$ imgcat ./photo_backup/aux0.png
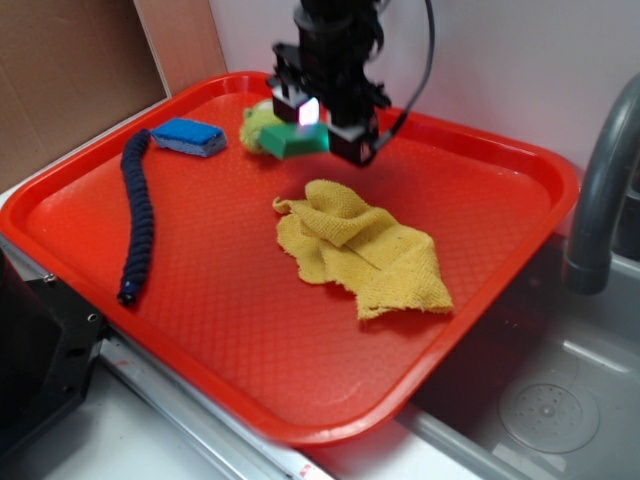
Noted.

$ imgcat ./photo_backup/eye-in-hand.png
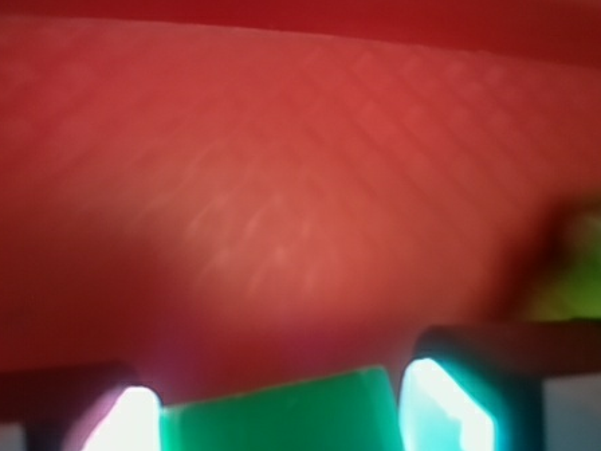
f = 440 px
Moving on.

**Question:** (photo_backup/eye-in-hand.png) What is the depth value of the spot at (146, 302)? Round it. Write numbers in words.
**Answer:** Nine centimetres.

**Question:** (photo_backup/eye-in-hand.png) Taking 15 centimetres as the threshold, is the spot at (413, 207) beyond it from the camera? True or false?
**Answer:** False.

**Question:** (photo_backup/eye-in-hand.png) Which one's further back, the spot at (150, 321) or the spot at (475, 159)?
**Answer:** The spot at (475, 159).

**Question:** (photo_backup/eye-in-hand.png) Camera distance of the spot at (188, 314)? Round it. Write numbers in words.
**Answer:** Nine centimetres.

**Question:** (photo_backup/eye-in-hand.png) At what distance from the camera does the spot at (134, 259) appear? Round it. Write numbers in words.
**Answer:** Nine centimetres.

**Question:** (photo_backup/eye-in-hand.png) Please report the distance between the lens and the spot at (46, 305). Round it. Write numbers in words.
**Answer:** Eight centimetres.

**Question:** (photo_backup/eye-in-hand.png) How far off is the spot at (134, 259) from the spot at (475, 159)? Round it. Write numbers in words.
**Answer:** Nine centimetres.

